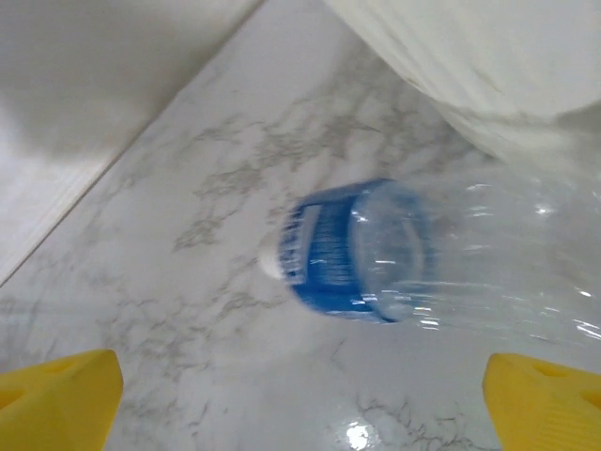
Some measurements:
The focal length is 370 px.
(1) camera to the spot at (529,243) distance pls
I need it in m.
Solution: 0.164
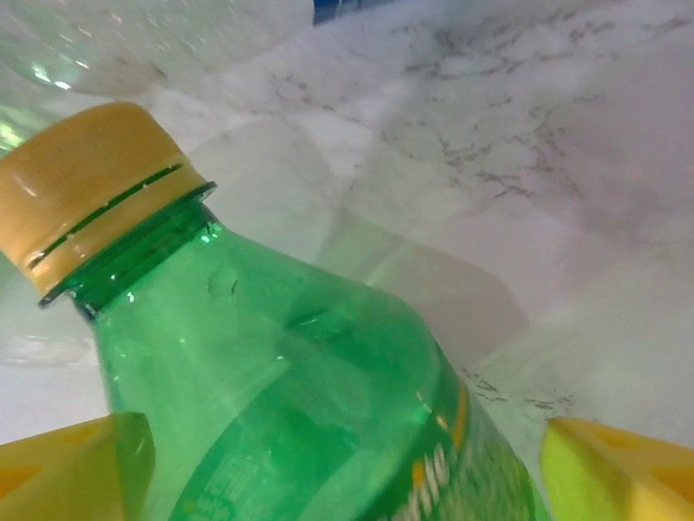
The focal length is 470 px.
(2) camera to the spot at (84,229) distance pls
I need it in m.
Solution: 0.072
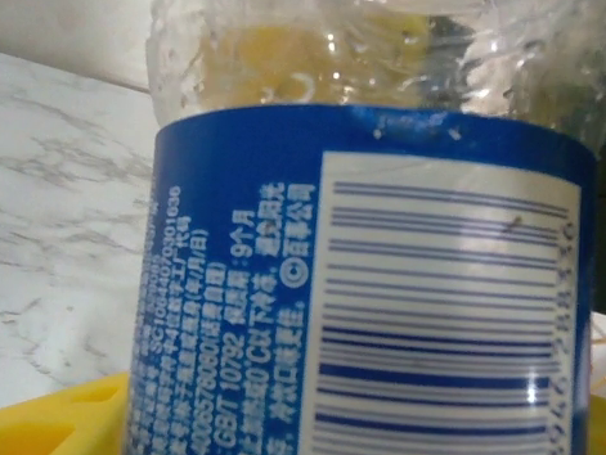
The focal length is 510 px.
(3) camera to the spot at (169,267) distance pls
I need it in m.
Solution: 0.064
